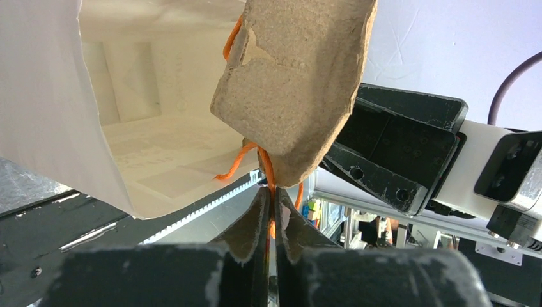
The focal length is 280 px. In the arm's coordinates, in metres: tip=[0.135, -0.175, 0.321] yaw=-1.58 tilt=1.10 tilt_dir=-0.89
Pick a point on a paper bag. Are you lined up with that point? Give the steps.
Paper bag: at (138, 46)
Where the gripper would land, going straight down: (46, 130)
Error right in the picture ≈ 0.124 m
Error up in the picture ≈ 0.099 m
Picture right, in the arm's axes = (cos(yaw), sin(yaw)) = (cos(-1.58), sin(-1.58)) = (-0.009, -1.000)
Picture up, in the arm's axes = (-sin(yaw), cos(yaw)) = (1.000, -0.009)
Move = error right * picture right + error up * picture up = 0.124 * (-0.009, -1.000) + 0.099 * (1.000, -0.009) = (0.098, -0.125) m
Goal = tip + move = (0.135, -0.175) + (0.098, -0.125) = (0.233, -0.300) m
Length of the move = sqrt(0.098^2 + (-0.125)^2) = 0.159 m
Lined up (within 0.02 m)? 0.159 >= 0.02, so no
